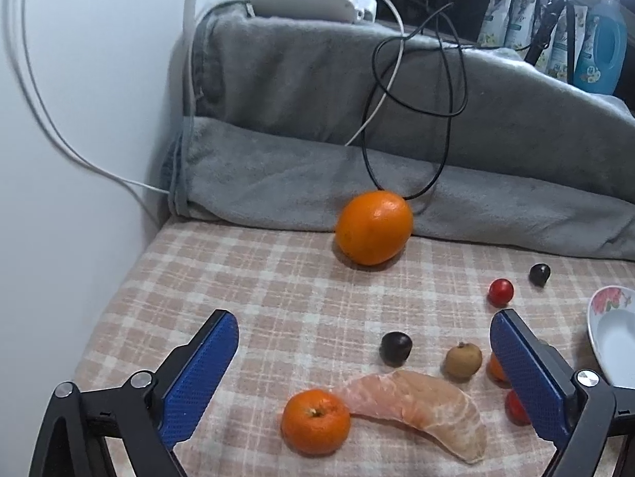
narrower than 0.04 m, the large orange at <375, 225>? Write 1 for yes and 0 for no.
0
